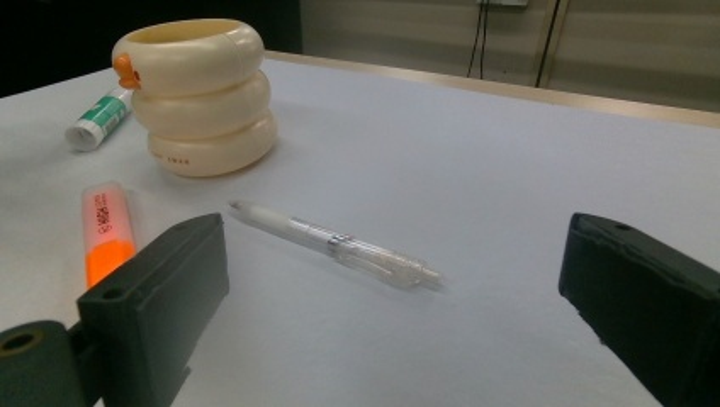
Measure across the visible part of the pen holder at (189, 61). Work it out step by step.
True size ≈ 9.4 cm
Opposite edges: (133, 108), (269, 86)
Apparent size = √((269 - 133)² + (108 - 86)²) = 138 px
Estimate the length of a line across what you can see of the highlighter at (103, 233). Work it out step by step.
True size ≈ 2.8 cm
Opposite edges: (83, 235), (131, 232)
Apparent size = √((131 - 83)² + (235 - 232)²) = 48 px
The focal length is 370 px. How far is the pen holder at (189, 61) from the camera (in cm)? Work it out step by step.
Distance from the camera = focal length × true size / apparent size = 370 × 9.4 / 138 = 25.2 cm
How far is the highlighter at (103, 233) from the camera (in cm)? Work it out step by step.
Distance from the camera = focal length × true size / apparent size = 370 × 2.8 / 48 = 21.6 cm
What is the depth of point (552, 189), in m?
0.253
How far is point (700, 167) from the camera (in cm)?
26.7
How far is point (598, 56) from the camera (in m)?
1.258
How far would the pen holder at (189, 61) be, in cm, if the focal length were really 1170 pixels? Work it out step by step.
Distance from the camera = focal length × true size / apparent size = 1170 × 9.4 / 138 = 79.7 cm
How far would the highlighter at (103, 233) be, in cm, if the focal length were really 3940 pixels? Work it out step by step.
Distance from the camera = focal length × true size / apparent size = 3940 × 2.8 / 48 = 229.8 cm
